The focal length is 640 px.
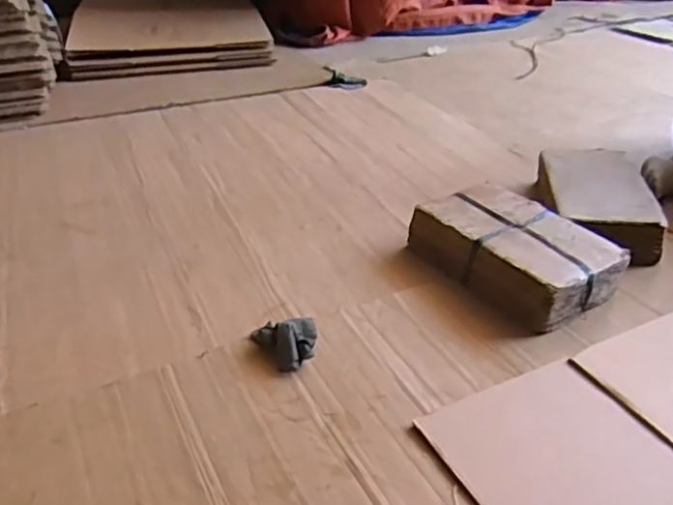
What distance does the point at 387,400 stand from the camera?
3.112 feet

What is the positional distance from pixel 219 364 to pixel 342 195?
1.935 ft

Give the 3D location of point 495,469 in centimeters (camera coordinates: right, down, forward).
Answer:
(21.2, 28.9, 84.9)

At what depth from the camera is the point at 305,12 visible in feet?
7.466

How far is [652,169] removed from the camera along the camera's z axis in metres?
1.396

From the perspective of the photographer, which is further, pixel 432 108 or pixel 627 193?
pixel 432 108

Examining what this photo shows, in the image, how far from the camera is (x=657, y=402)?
90.3 cm

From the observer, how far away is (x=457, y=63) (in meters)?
2.150

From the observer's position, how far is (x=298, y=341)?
101.5 cm

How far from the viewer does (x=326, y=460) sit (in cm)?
86.4

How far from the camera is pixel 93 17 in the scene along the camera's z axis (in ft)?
7.361

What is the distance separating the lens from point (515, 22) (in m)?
2.501

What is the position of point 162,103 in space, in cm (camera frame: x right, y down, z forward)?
(-51.3, -43.9, 188.5)

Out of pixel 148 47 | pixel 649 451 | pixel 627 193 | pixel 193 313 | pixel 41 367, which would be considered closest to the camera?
pixel 649 451

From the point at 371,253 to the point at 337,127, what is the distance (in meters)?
0.610

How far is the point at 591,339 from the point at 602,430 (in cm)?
19.3

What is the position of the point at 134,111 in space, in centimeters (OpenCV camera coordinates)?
(-58.8, -41.0, 186.0)

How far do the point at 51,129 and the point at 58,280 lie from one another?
28.43 inches

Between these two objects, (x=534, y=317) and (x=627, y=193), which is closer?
(x=534, y=317)

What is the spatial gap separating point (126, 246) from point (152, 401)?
431 millimetres

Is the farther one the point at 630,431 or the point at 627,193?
the point at 627,193

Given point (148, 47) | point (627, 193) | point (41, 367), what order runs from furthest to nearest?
point (148, 47)
point (627, 193)
point (41, 367)

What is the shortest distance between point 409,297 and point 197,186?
615mm
